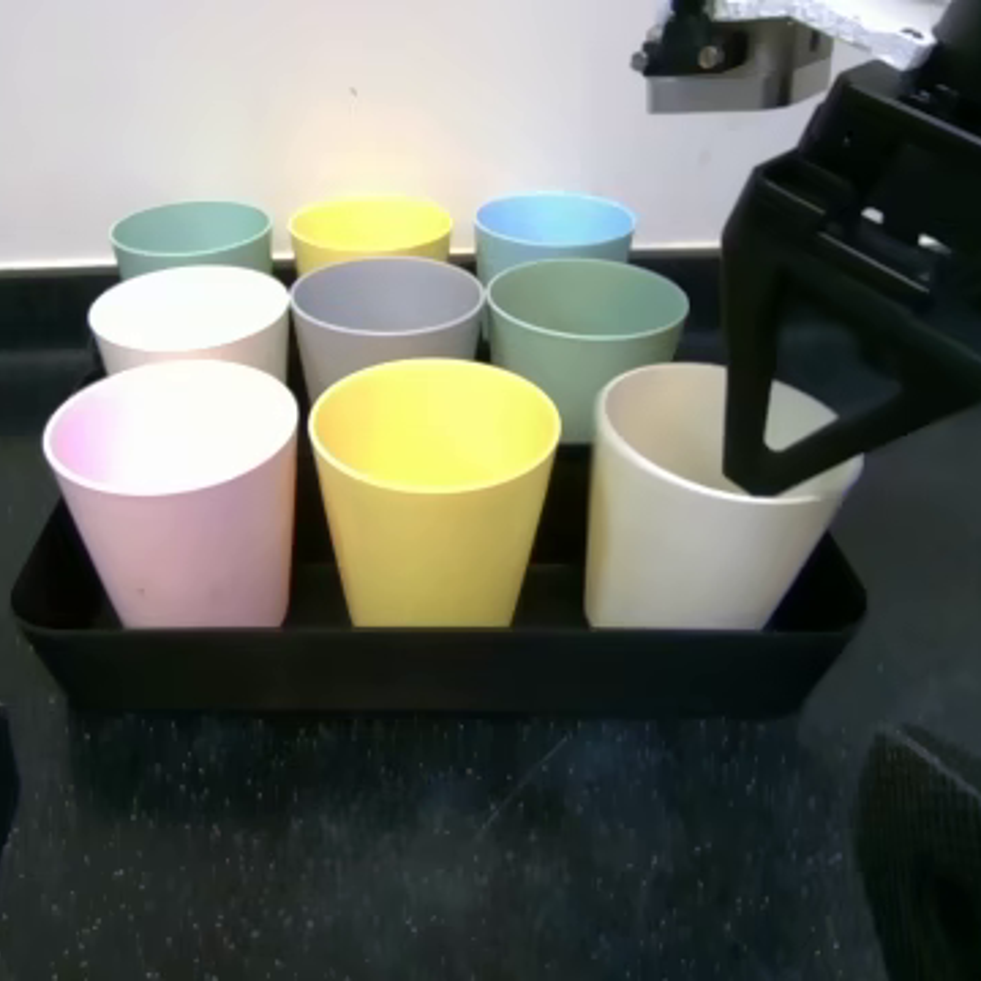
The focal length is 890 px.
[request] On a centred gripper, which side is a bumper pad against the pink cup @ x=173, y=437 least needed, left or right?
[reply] Right.
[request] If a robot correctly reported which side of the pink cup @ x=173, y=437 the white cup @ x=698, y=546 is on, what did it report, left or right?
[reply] Right.
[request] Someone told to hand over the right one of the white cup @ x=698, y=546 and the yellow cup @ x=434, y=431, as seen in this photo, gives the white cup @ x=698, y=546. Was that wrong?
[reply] No.
